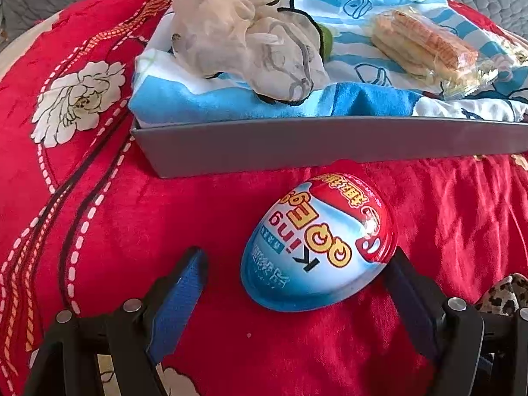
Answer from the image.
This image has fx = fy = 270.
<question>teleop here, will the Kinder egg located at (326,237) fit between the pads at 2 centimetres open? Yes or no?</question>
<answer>no</answer>
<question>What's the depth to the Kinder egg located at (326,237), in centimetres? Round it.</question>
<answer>9 centimetres</answer>
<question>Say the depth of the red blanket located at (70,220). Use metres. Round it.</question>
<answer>0.10 metres</answer>
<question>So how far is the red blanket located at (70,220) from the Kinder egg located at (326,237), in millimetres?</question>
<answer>132 millimetres</answer>
